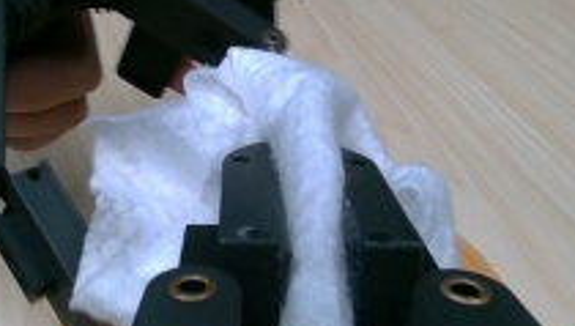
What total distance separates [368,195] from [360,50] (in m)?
0.270

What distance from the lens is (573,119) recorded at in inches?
12.35

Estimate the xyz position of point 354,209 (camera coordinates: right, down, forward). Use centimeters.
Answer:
(0.9, 0.6, 8.4)

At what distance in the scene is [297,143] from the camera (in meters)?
0.097

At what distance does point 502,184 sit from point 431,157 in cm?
3.3

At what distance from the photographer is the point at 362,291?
0.253 feet

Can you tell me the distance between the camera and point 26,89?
0.176 m

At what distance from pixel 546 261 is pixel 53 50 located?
20.5 centimetres

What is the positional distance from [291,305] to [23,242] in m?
0.070

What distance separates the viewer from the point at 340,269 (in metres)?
0.082

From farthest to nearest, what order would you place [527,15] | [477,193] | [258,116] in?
[527,15] > [477,193] > [258,116]

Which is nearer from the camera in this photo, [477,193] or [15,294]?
[15,294]

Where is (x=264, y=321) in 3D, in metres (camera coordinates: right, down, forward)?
(-0.003, 0.020, 0.076)

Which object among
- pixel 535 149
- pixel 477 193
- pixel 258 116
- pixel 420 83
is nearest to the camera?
pixel 258 116

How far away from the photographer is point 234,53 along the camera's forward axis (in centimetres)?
14.1

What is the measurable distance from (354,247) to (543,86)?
0.944 ft

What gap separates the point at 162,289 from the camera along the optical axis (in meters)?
0.069

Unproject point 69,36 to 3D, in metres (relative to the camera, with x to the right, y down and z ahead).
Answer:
(-0.071, -0.041, 0.187)

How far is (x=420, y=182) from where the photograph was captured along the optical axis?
0.124 m

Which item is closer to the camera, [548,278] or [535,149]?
[548,278]

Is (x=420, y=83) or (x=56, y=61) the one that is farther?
(x=420, y=83)

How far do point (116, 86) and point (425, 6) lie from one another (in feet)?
0.658

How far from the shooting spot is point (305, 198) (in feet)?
0.293
